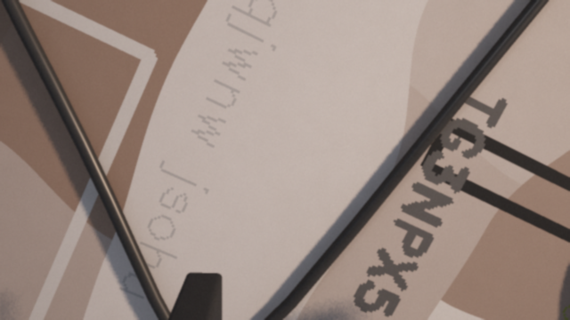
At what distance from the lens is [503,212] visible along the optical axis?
0.15 m

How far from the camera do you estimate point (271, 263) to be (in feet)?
0.49

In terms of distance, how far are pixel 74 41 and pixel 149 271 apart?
0.07 meters

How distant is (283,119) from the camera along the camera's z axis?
0.471 ft

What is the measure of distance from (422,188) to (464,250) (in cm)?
2.4

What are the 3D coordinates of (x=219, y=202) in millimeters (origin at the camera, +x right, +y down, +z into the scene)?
(-18, 12, 147)

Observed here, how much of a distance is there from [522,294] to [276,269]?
0.07 metres

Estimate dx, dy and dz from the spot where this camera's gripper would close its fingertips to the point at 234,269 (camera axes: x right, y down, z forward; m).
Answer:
(-0.048, -0.004, 0.031)

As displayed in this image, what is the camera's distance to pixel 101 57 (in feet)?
0.45

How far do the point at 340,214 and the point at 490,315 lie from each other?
2.25 inches

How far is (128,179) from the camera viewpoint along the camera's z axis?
144mm

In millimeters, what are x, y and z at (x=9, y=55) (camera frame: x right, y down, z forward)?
(-72, -27, 136)

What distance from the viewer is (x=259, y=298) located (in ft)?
0.50

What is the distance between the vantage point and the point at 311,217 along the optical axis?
5.87 inches

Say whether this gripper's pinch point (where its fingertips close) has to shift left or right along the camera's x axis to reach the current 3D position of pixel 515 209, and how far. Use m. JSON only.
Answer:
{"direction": "right", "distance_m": 0.034}

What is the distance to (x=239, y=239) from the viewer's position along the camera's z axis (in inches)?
5.86

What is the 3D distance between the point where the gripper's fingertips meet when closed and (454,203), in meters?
0.04

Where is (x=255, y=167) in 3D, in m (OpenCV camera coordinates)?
(-0.008, 0.002, 0.145)

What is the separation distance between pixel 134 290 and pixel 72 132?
0.05m

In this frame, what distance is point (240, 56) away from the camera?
140 millimetres

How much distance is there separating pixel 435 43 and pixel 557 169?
2.07 inches
